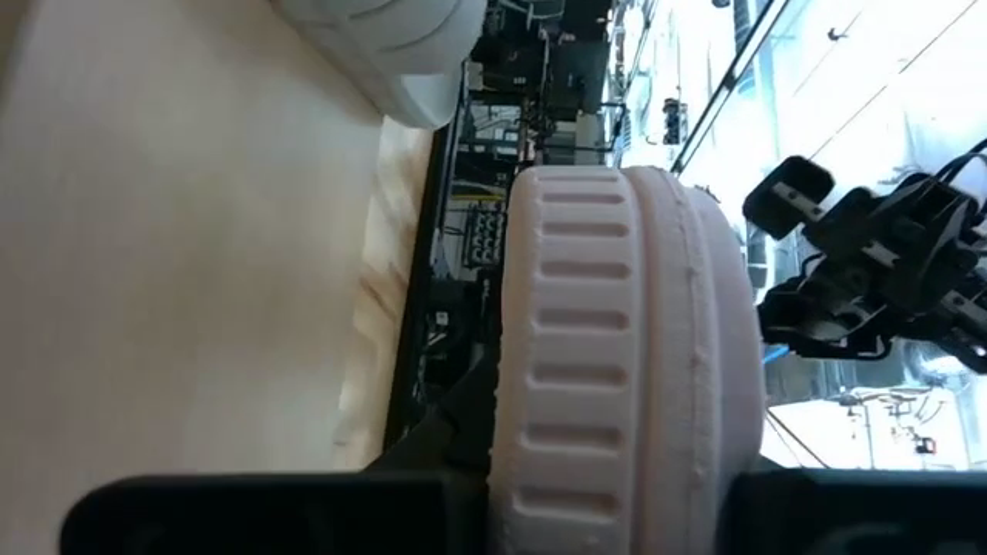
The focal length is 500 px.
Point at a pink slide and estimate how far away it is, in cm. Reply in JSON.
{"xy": [633, 387], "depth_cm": 6.0}
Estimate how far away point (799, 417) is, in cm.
314.6
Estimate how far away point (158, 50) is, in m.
0.123
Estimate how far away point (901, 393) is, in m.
2.560
